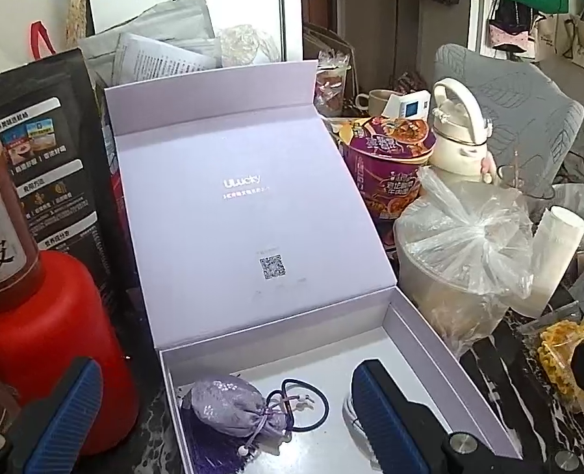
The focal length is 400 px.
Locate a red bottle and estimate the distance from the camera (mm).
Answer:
[50,336], 195 mm

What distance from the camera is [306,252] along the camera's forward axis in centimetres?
35.6

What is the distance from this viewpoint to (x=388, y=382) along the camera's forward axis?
0.104 m

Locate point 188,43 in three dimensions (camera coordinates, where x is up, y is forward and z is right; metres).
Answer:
(0.262, 0.476, -0.129)

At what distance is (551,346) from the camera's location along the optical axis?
1.140 ft

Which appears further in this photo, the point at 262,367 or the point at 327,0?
the point at 327,0

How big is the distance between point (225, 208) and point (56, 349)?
0.656 feet

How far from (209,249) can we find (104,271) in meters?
0.099

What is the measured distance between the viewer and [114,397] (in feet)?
0.846

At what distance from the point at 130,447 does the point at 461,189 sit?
0.411m

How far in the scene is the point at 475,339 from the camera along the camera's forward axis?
0.363 m

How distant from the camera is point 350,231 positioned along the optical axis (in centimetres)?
37.6

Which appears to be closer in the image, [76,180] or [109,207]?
[76,180]

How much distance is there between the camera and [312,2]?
3.384 metres

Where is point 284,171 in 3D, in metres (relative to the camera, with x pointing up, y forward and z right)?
(0.065, 0.390, -0.006)

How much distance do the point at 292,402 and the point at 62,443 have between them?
272 mm

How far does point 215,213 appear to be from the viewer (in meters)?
0.354

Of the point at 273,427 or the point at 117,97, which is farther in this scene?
the point at 117,97

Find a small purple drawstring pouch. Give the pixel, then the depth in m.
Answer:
(232, 407), 0.269 m
